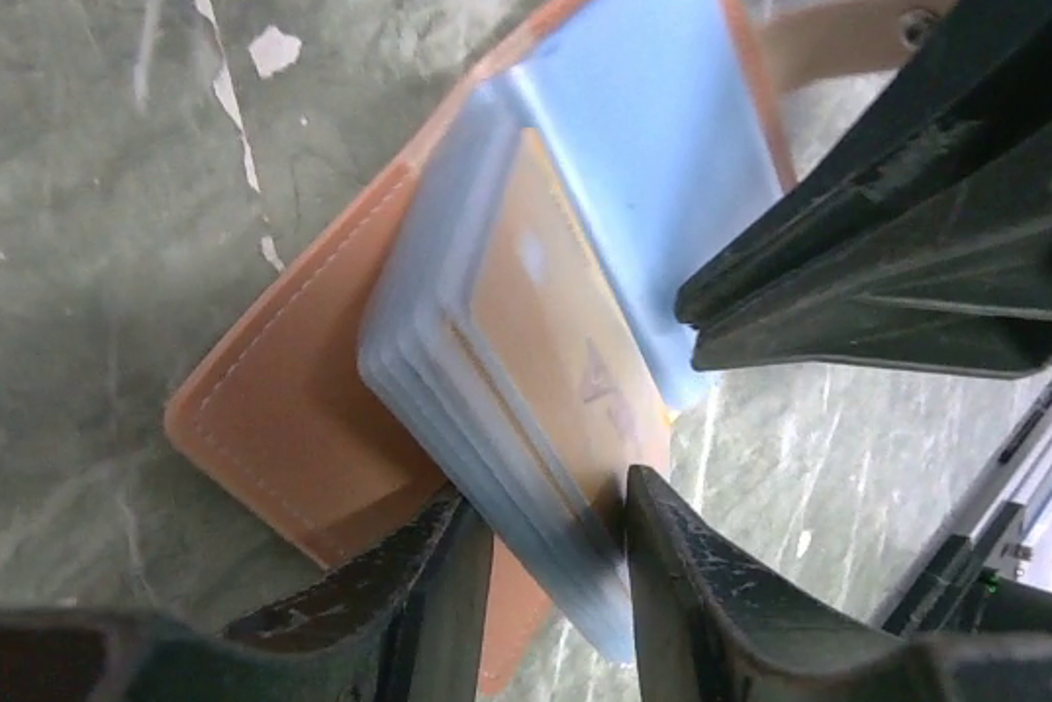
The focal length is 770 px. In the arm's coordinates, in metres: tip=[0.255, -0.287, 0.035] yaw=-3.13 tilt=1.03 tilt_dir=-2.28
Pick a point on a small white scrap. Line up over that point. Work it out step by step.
Small white scrap: pixel (275, 50)
Spot straight below the gripper: (488, 457)
Error right in the image ≈ -0.045 m
Error up in the image ≈ 0.076 m
Image right, in the arm's axes = (cos(yaw), sin(yaw)) = (cos(-3.13), sin(-3.13)) = (-1.000, -0.012)
Image up, in the arm's axes = (-sin(yaw), cos(yaw)) = (0.012, -1.000)
Move = error right × image right + error up × image up = -0.045 × (-1.000, -0.012) + 0.076 × (0.012, -1.000) = (0.046, -0.075) m
New position = tip + move = (0.255, -0.287) + (0.046, -0.075) = (0.301, -0.362) m
Length of the move = √(0.046² + (-0.075)²) = 0.088 m
Lined up before moving (within 0.02 m)? 0.088 ≥ 0.02, so no
